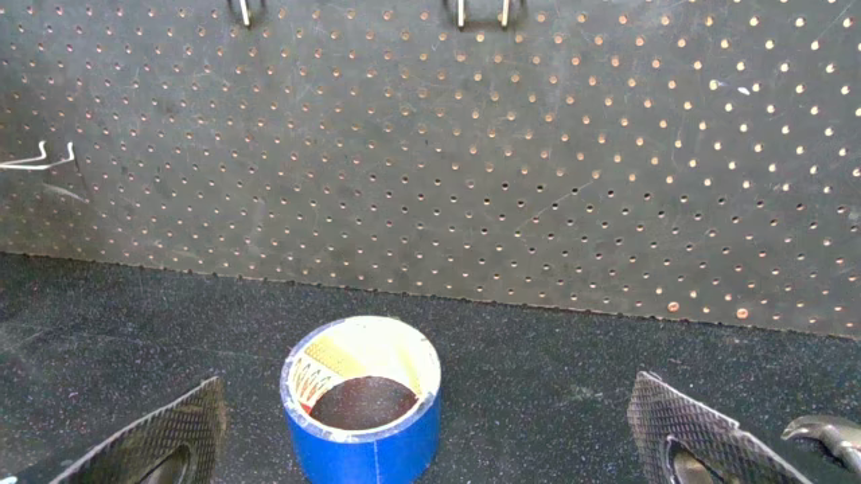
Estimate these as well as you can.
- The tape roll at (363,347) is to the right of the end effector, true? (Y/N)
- N
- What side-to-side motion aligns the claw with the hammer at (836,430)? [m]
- It's 0.227 m to the right.
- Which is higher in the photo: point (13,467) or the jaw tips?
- In the photo, the jaw tips appear higher than point (13,467).
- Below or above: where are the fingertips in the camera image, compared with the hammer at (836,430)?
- The fingertips appear above the hammer at (836,430) in the camera image.
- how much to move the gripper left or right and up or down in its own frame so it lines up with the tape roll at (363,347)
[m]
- Go 0.044 m to the left and 0.115 m down.
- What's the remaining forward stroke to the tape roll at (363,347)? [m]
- Around 0.141 m forward.
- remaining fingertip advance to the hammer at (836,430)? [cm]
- 9.9 cm in the pointing direction.
